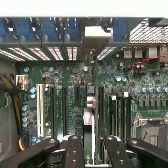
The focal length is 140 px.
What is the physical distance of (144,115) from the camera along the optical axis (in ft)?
0.807

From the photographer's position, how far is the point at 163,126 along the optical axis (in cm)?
24.8

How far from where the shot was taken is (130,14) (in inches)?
3.54

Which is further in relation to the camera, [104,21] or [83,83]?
[83,83]

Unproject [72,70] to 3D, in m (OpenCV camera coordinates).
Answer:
(-0.019, -0.022, 0.236)

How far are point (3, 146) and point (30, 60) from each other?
131mm

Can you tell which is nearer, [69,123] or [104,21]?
[104,21]

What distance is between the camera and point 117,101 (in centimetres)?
23.4

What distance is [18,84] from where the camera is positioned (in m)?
0.192

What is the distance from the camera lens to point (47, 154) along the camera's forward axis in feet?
0.302

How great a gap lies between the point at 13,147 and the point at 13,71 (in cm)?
12.1

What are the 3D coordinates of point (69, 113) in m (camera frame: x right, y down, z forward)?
(-0.026, 0.050, 0.236)

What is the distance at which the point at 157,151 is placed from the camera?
0.290 ft

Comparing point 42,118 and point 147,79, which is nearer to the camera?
point 42,118

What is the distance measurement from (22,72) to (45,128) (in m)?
0.102

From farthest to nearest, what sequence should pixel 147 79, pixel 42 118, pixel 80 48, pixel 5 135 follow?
pixel 147 79 → pixel 42 118 → pixel 5 135 → pixel 80 48

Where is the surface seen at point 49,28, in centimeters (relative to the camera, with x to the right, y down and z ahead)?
(-2.9, -4.7, 11.5)

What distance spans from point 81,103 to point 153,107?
0.129m

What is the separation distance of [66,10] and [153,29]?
0.352 feet

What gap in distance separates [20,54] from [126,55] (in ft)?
0.526

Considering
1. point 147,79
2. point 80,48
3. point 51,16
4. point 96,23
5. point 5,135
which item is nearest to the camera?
point 51,16

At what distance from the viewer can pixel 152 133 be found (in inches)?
9.66

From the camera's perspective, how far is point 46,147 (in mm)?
92
